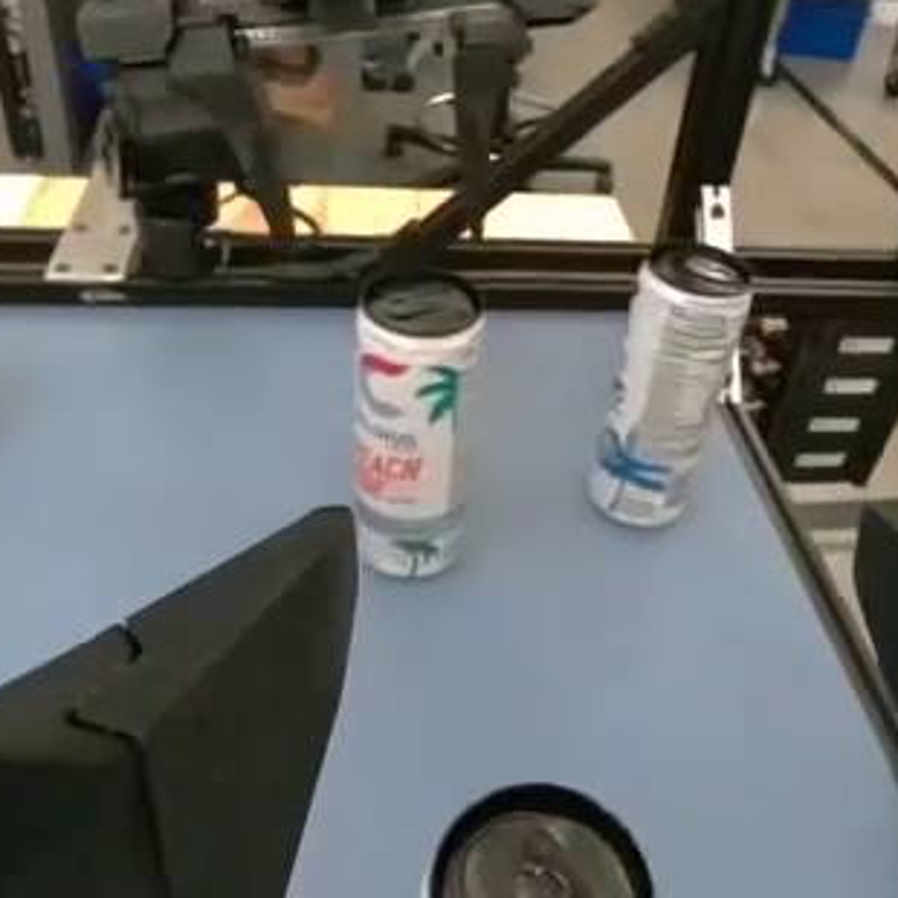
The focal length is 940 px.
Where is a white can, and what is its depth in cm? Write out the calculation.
Pixel: (418, 305)
Edge pixels: (357, 425), (464, 425)
Size in the image = 464 − 357 = 107 px
Real size ≈ 5.1 cm
Distance from the camera = focal length × real size / size in the image = 940 × 5.1 / 107 = 44.8 cm
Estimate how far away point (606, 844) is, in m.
0.242
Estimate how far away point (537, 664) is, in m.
0.475
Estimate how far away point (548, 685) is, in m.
0.466
